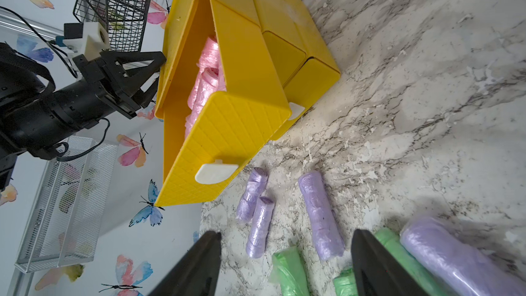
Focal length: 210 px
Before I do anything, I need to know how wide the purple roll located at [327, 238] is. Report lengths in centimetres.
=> It measures about 3.1 cm.
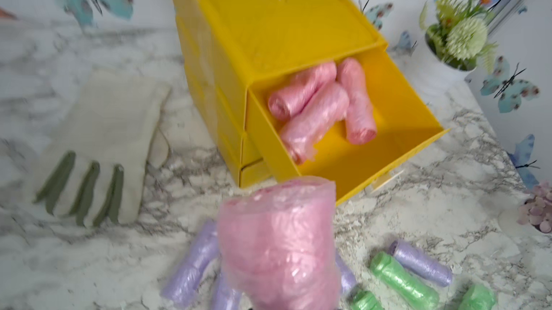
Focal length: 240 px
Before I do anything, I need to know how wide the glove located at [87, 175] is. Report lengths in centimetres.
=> It measures about 13.8 cm.
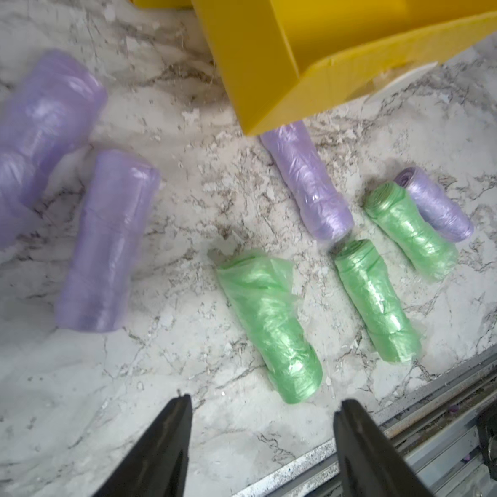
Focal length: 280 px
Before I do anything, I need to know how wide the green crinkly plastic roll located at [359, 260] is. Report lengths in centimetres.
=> It measures about 3.6 cm.
